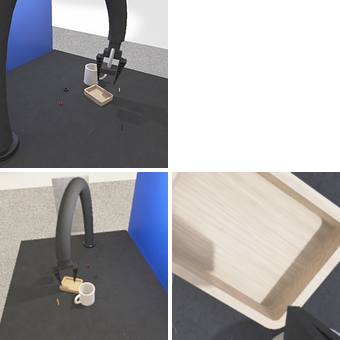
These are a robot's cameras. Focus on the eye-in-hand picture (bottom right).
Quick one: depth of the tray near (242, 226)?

140 millimetres

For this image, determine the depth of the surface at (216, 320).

159 millimetres

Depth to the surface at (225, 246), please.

142 millimetres

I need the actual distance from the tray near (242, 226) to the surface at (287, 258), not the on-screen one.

38 millimetres

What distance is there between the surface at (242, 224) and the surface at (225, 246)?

18 millimetres

